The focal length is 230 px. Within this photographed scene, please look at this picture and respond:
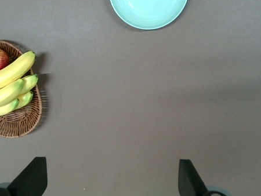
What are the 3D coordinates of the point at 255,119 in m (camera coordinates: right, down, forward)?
(0.353, 0.061, 0.644)

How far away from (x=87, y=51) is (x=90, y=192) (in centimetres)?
43.9

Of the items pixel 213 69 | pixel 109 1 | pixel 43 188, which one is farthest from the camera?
pixel 213 69

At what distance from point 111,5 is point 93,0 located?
59 mm

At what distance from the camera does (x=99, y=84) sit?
2.066ft

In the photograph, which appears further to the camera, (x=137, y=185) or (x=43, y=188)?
(x=137, y=185)

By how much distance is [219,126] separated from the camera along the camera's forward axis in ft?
2.14

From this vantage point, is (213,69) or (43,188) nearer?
(43,188)

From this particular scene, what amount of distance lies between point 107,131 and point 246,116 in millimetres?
400

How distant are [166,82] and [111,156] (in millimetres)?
277

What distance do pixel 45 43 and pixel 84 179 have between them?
427mm

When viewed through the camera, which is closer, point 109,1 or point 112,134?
point 109,1

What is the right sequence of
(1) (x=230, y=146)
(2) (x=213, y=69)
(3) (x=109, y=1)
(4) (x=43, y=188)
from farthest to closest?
(1) (x=230, y=146) > (2) (x=213, y=69) > (3) (x=109, y=1) > (4) (x=43, y=188)

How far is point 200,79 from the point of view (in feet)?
2.03

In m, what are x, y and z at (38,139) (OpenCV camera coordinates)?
(-0.279, 0.125, 0.678)

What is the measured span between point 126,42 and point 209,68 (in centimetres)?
23.8

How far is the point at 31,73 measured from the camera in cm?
59.0

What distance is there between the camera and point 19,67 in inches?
21.79

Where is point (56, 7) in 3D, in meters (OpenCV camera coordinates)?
(-0.196, -0.241, 0.580)

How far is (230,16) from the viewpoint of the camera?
0.57 m

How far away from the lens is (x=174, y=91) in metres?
0.63

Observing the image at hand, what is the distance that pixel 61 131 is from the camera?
2.197 feet

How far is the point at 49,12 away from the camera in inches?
22.97
